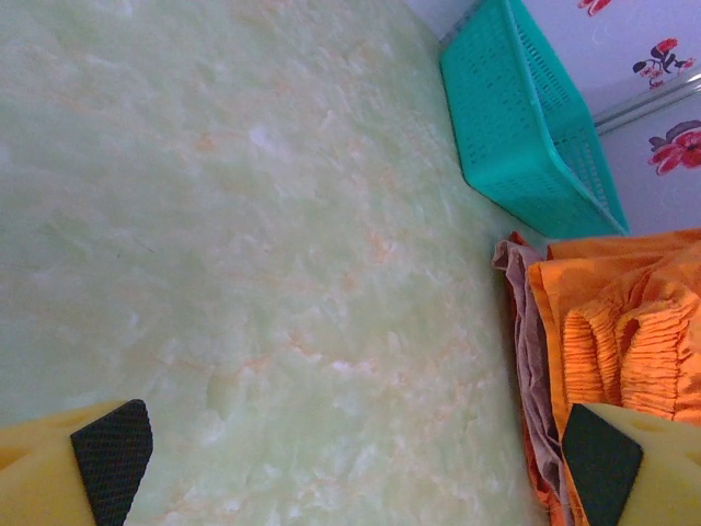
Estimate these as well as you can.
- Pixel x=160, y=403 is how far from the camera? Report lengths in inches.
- Pixel x=160, y=403 sits about 7.0 inches away.
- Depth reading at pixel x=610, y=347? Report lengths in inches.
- 14.2 inches or so.
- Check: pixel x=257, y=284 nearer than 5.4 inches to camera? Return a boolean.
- false
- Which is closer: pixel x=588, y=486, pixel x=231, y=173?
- Pixel x=588, y=486, it seems.
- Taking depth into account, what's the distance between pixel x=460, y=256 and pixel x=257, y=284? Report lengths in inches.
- 10.0 inches or so.
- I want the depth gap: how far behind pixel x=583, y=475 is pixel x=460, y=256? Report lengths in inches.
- Looks like 13.5 inches.
